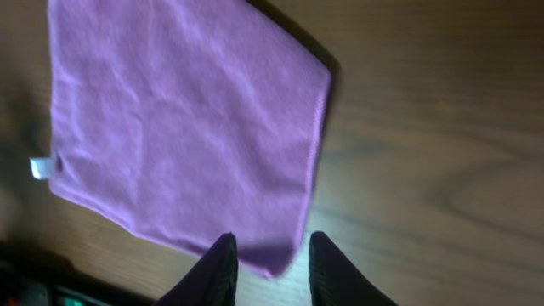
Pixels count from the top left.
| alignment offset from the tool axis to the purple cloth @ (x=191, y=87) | 7.1 centimeters to the left, 2.1 centimeters up. |
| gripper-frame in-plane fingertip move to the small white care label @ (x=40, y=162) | 24.9 centimeters to the left, 6.2 centimeters down. |
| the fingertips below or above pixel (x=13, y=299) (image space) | Above. |
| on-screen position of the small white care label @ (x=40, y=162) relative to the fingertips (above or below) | Above. |
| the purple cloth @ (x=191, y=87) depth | 24.6 centimeters. |
